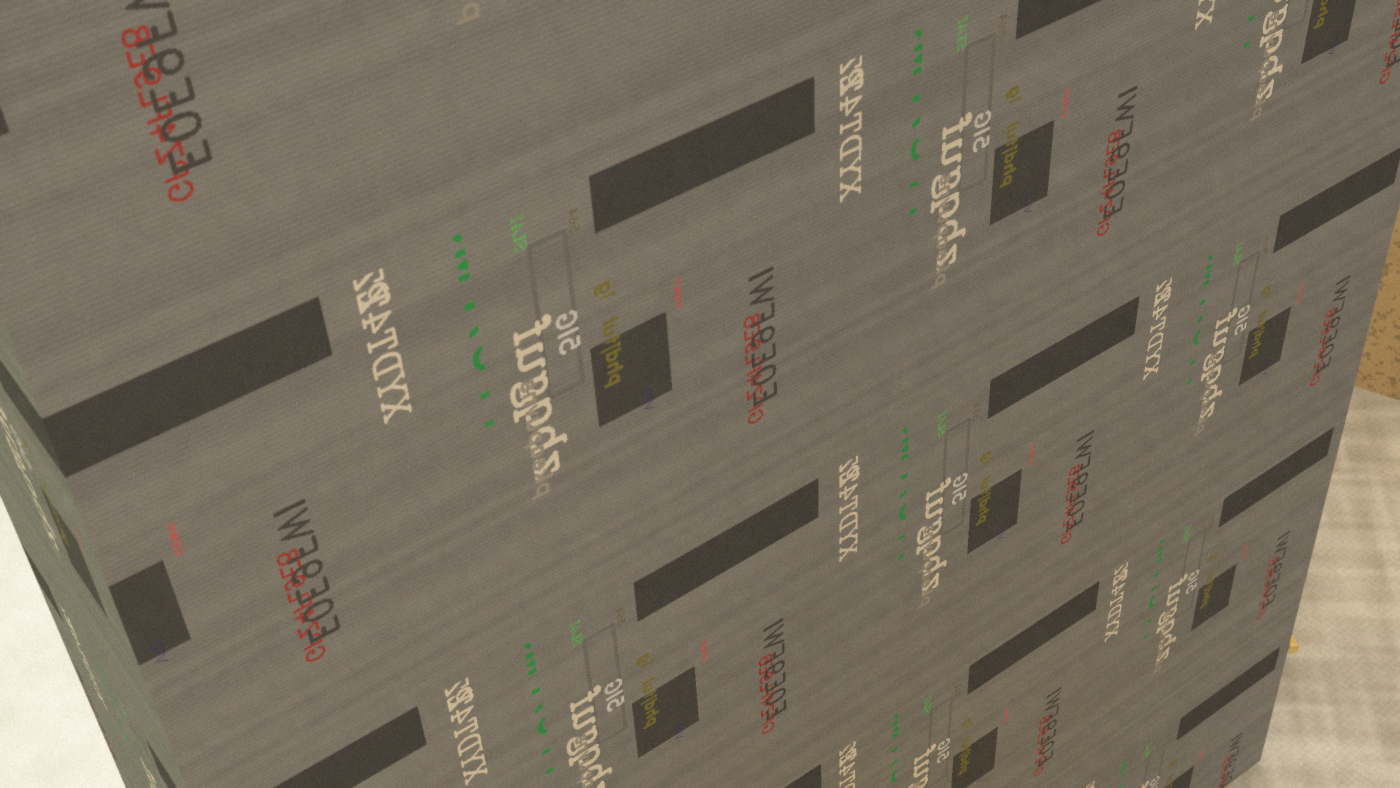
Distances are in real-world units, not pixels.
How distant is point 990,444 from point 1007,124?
2.11 inches

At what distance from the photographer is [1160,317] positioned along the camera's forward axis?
262 millimetres

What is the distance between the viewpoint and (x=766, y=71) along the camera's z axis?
0.611 feet

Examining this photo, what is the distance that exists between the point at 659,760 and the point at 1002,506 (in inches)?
2.51

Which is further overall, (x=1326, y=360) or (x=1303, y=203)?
(x=1326, y=360)

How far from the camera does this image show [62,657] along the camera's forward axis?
4.372 ft

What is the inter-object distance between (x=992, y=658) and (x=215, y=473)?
0.153 m

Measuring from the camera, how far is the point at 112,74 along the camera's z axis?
142 millimetres

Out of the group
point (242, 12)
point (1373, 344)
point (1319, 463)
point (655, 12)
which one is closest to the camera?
point (242, 12)

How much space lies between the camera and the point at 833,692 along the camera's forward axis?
26.0cm

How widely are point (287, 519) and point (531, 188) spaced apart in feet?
0.135

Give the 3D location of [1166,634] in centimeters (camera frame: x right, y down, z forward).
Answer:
(8.5, 4.4, 32.2)

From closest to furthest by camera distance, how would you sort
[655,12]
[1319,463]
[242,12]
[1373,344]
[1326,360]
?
1. [242,12]
2. [655,12]
3. [1326,360]
4. [1319,463]
5. [1373,344]

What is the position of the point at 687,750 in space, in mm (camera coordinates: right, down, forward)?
(-2, 49, 245)

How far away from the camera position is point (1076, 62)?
21.8 centimetres

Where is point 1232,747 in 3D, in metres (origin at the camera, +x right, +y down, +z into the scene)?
(0.111, 0.074, 0.372)

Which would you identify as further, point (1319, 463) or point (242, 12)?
point (1319, 463)

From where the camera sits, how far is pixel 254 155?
0.154 metres

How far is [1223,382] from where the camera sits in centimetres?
28.5

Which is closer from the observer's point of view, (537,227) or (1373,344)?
(537,227)

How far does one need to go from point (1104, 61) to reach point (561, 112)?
82 millimetres

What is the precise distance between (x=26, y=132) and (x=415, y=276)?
42 mm

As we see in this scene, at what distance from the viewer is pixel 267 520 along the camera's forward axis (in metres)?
0.176
